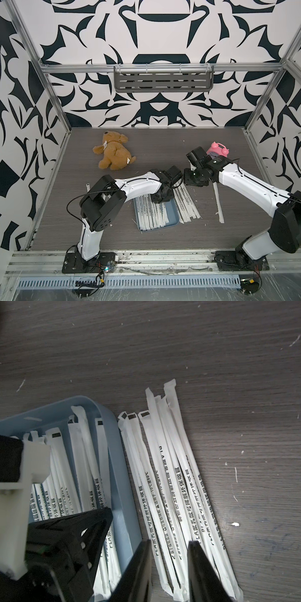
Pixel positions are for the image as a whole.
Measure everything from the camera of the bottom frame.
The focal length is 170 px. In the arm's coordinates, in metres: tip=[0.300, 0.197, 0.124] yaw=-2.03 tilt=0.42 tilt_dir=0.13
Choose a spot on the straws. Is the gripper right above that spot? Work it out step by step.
Straws: at (90, 468)
Going straight down, the gripper lands at: (197, 488)
Gap right in the picture ~ -0.144 m
Gap up in the picture ~ 0.015 m
Picture right, in the arm's axes = (cos(yaw), sin(yaw)) = (cos(-2.03), sin(-2.03)) = (-0.443, -0.896)
Picture up, in the arm's axes = (-sin(yaw), cos(yaw)) = (0.896, -0.443)
Move = gap right * picture right + gap up * picture up = -0.144 * (-0.443, -0.896) + 0.015 * (0.896, -0.443) = (0.077, 0.122) m
Target = tip + move = (0.300, 0.197) + (0.077, 0.122) = (0.377, 0.319) m
Length of the move = sqrt(0.077**2 + 0.122**2) = 0.144 m
Lined up (within 0.02 m)? 0.144 >= 0.02, so no
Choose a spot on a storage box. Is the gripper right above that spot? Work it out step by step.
Storage box: at (123, 483)
Going straight down, the gripper lands at: (197, 488)
Gap right in the picture ~ -0.087 m
Gap up in the picture ~ 0.003 m
Picture right, in the arm's axes = (cos(yaw), sin(yaw)) = (cos(-2.03), sin(-2.03)) = (-0.443, -0.896)
Picture up, in the arm's axes = (-sin(yaw), cos(yaw)) = (0.896, -0.443)
Move = gap right * picture right + gap up * picture up = -0.087 * (-0.443, -0.896) + 0.003 * (0.896, -0.443) = (0.041, 0.077) m
Target = tip + move = (0.300, 0.197) + (0.041, 0.077) = (0.341, 0.274) m
Length of the move = sqrt(0.041**2 + 0.077**2) = 0.087 m
Lined up (within 0.02 m)? 0.087 >= 0.02, so no
